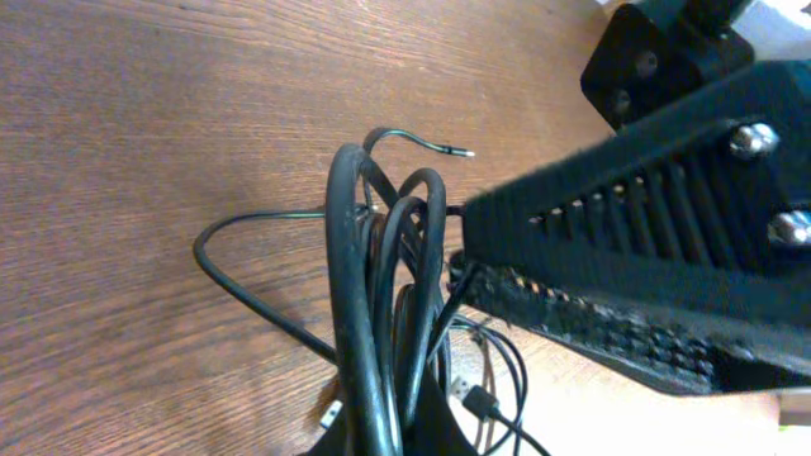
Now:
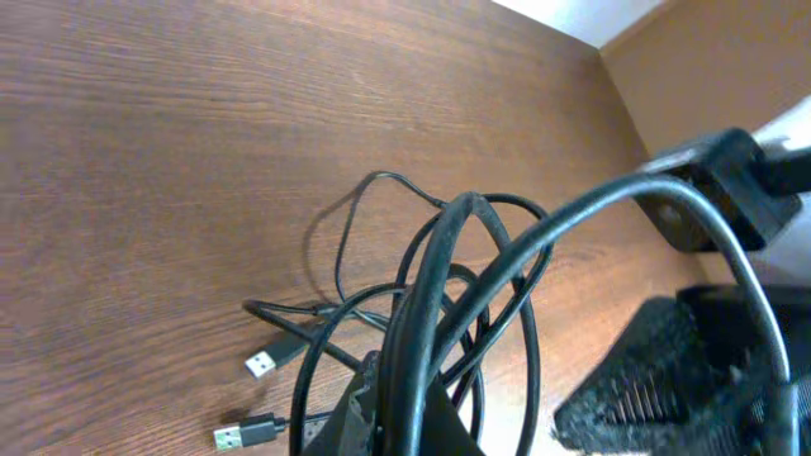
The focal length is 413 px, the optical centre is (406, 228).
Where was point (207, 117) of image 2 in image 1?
[175, 28]
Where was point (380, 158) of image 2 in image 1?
[392, 99]
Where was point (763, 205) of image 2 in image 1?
moved
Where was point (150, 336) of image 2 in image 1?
[103, 312]
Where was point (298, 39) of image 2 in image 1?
out of view
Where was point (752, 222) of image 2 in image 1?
moved
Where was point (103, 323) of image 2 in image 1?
[30, 296]
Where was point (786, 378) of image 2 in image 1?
moved
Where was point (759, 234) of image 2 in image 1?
moved
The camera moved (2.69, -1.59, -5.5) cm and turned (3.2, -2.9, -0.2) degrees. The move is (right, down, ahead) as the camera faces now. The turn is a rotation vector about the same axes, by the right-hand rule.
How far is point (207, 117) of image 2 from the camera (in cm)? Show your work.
Match in image 1: (175, 28)
Lens distortion: small
With the camera's turn undone = (175, 28) rotated by (-3.2, 2.9, 0.2) degrees = (208, 60)
Shift in y = 60 − 117 = -57 px
Pixels from centre = 60 − 228 = -168 px
Depth = (focal length × move down − pixels from centre × move ahead) / shift = (413 × (-1.59) − (-168) × (-5.5)) / (-57) = (-656.67 − 924) / (-57) = -1580.67 / (-57) = 27.7 cm
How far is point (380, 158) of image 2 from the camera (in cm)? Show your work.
Match in image 1: (392, 99)
Lens distortion: small
With the camera's turn undone = (392, 99) rotated by (-3.2, 2.9, 0.2) degrees = (413, 124)
Shift in y = 124 − 158 = -34 px
Pixels from centre = 124 − 228 = -104 px
Depth = (focal length × move down − pixels from centre × move ahead) / shift = (413 × (-1.59) − (-104) × (-5.5)) / (-34) = (-656.67 − 572) / (-34) = -1228.67 / (-34) = 36.1 cm
